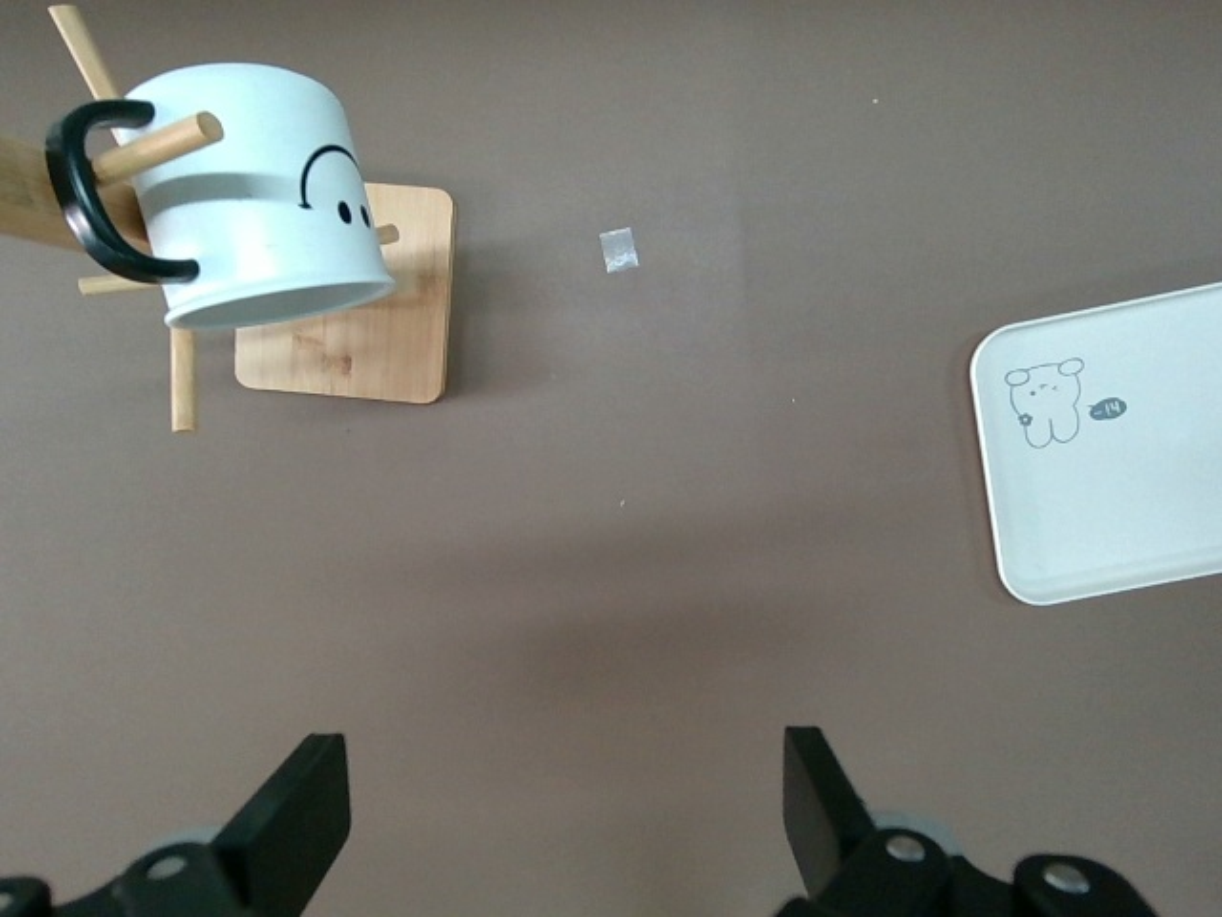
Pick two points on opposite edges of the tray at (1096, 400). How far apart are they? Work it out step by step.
True span ≈ 21.6 cm
Opposite edges: (1092, 310), (1134, 586)
Span in the image = sqrt((1134 - 1092)^2 + (586 - 310)^2) = 279 px
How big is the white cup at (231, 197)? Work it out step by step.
True span ≈ 10.7 cm
Opposite edges: (81, 241), (356, 161)
Span in the image = sqrt((356 - 81)^2 + (241 - 161)^2) = 286 px
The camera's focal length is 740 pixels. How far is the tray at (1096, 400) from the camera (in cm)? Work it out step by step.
Depth = focal length * true span / span in the image = 740 * 21.6 / 279 = 57.3 cm
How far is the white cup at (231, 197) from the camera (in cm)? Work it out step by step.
Depth = focal length * true span / span in the image = 740 * 10.7 / 286 = 27.7 cm
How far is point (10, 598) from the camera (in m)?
0.599
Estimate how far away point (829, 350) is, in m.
0.560
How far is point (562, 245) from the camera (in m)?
0.556
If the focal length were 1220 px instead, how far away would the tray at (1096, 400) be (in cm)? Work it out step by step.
Depth = focal length * true span / span in the image = 1220 * 21.6 / 279 = 94.5 cm
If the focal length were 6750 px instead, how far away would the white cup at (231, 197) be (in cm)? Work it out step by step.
Depth = focal length * true span / span in the image = 6750 * 10.7 / 286 = 252.5 cm
